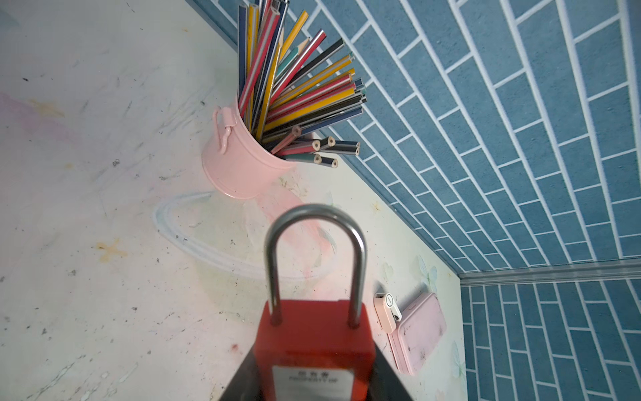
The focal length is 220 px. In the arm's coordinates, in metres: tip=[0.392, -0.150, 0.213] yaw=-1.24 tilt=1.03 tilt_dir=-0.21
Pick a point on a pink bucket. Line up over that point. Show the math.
Pink bucket: at (239, 163)
Going straight down, the gripper lands at: (185, 327)
Error right in the picture ≈ 0.008 m
Error up in the picture ≈ 0.153 m
Picture right, in the arm's axes = (cos(yaw), sin(yaw)) = (cos(-1.24), sin(-1.24)) = (0.325, -0.946)
Picture up, in the arm's axes = (-sin(yaw), cos(yaw)) = (0.946, 0.325)
Move = error right · picture right + error up · picture up = 0.008 · (0.325, -0.946) + 0.153 · (0.946, 0.325) = (0.147, 0.042) m
New position = tip + move = (0.392, -0.150) + (0.147, 0.042) = (0.539, -0.108) m
Length of the move = √(0.147² + 0.042²) = 0.153 m
Lined up to begin with (within 0.02 m)? 0.153 ≥ 0.02, so no
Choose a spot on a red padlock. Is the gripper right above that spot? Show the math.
Red padlock: at (314, 343)
Going straight down, the gripper lands at: (185, 327)
Error right in the picture ≈ -0.016 m (measured in the arm's xy plane; from this camera angle, the point appears right of the landing spot)
Error up in the picture ≈ 0.005 m (measured in the arm's xy plane; from this camera angle, the point appears below the landing spot)
Picture right, in the arm's axes = (cos(yaw), sin(yaw)) = (cos(-1.24), sin(-1.24)) = (0.325, -0.946)
Picture up, in the arm's axes = (-sin(yaw), cos(yaw)) = (0.946, 0.325)
Move = error right · picture right + error up · picture up = -0.016 · (0.325, -0.946) + 0.005 · (0.946, 0.325) = (0.000, 0.017) m
New position = tip + move = (0.392, -0.150) + (0.000, 0.017) = (0.392, -0.133) m
Length of the move = √(0.000² + 0.017²) = 0.017 m
Lined up (within 0.02 m)? 0.017 < 0.02, so yes
